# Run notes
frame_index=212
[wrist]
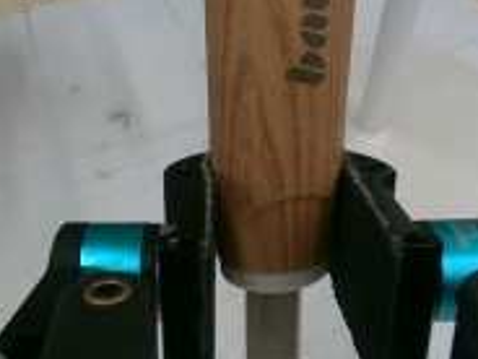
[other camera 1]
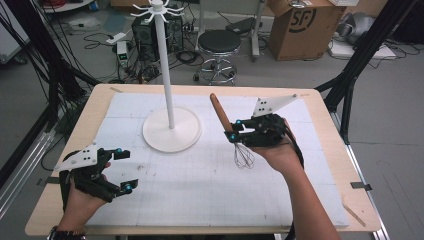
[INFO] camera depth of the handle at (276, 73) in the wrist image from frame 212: 8 centimetres
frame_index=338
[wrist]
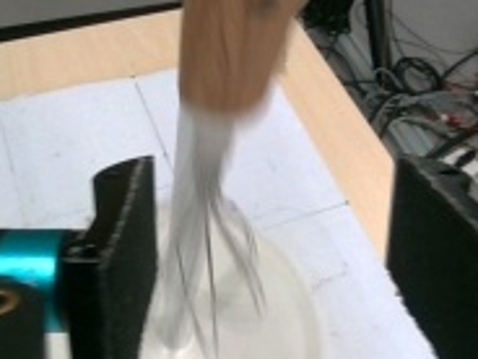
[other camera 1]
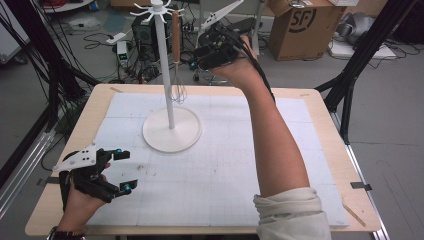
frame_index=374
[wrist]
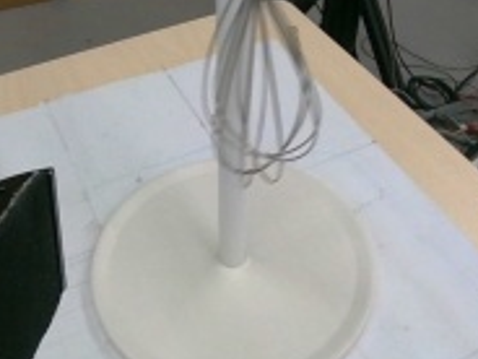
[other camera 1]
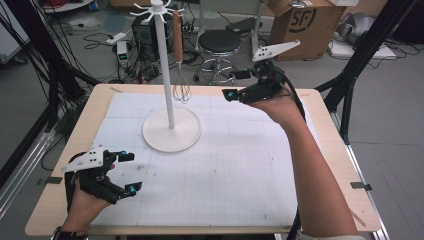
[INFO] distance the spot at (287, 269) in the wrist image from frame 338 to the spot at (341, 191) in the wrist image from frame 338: 10 centimetres
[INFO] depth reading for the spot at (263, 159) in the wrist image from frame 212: 9 centimetres
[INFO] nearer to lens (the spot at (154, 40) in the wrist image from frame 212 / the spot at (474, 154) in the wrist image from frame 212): the spot at (474, 154) in the wrist image from frame 212
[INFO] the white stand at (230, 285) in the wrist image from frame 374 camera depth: 40 centimetres
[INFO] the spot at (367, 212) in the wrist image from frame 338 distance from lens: 50 centimetres
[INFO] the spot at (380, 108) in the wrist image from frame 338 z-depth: 142 centimetres
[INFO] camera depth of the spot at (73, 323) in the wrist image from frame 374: 39 centimetres
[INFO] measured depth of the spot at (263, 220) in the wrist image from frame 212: 9 centimetres
